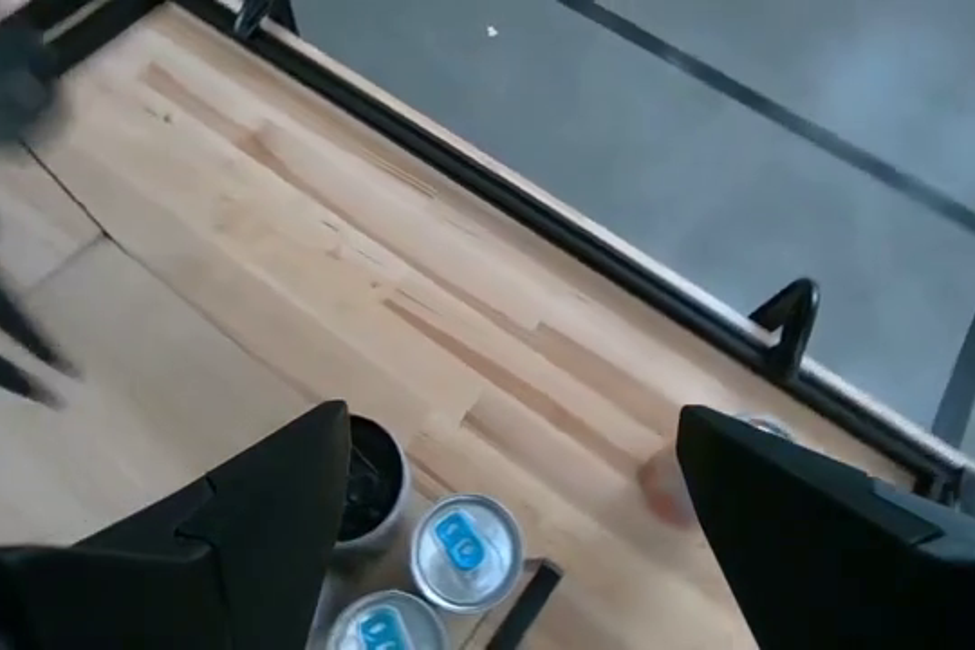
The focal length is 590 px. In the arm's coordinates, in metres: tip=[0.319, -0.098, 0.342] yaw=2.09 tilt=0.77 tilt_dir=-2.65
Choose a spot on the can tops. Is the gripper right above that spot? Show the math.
Can tops: at (463, 542)
Spot straight below the gripper: (486, 515)
Offset right in the image ≈ -0.011 m
Offset up in the image ≈ -0.012 m
Image right, in the arm's axes = (cos(yaw), sin(yaw)) = (cos(2.09), sin(2.09)) = (-0.496, 0.868)
Image up, in the arm's axes = (-sin(yaw), cos(yaw)) = (-0.868, -0.496)
Move = offset right × image right + offset up × image up = -0.011 × (-0.496, 0.868) + (-0.012) × (-0.868, -0.496) = (0.016, -0.004) m
New position = tip + move = (0.319, -0.098) + (0.016, -0.004) = (0.335, -0.102) m
Distance to move = √(0.016² + (-0.004)²) = 0.016 m
Lined up (within 0.02 m)? 0.016 < 0.02, so yes
